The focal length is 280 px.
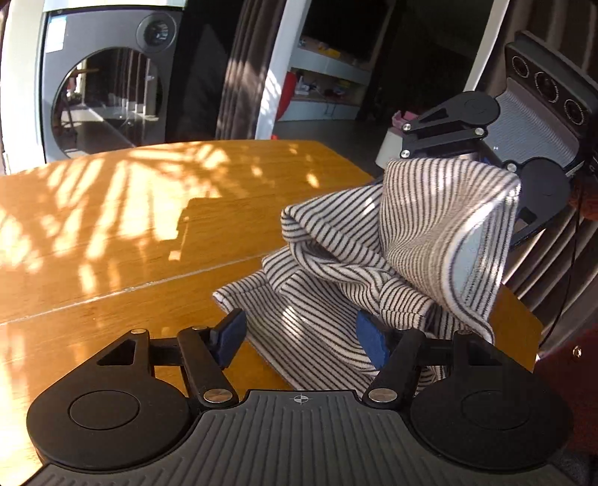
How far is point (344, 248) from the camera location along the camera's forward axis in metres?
0.155

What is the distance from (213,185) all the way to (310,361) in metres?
0.237

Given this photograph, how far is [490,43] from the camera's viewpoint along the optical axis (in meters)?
0.561

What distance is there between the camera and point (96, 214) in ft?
0.723

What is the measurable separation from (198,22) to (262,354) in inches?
54.92

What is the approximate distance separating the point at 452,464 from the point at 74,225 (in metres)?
0.298

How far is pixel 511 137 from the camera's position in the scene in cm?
15.3

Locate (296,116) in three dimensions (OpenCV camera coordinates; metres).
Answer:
(-0.039, -1.339, 2.678)

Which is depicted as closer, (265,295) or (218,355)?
(218,355)

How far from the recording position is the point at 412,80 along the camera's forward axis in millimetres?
3358

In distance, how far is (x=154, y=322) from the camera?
0.534 ft

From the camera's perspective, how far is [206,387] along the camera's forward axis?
0.065 meters

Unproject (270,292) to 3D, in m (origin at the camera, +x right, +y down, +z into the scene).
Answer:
(-0.019, 0.030, 0.179)

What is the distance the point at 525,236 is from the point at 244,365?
0.194m

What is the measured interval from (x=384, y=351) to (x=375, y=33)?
389.3cm

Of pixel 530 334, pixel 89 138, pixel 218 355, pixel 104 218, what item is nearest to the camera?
pixel 218 355

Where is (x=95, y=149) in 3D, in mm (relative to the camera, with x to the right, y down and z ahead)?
(-872, -415, 907)

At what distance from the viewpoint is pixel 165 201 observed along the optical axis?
0.266 meters

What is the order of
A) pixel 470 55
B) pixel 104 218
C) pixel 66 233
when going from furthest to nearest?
pixel 470 55 > pixel 104 218 > pixel 66 233

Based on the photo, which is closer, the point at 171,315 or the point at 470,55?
the point at 171,315

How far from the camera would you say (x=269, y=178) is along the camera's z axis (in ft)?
1.197

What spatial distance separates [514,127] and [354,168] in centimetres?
35.0
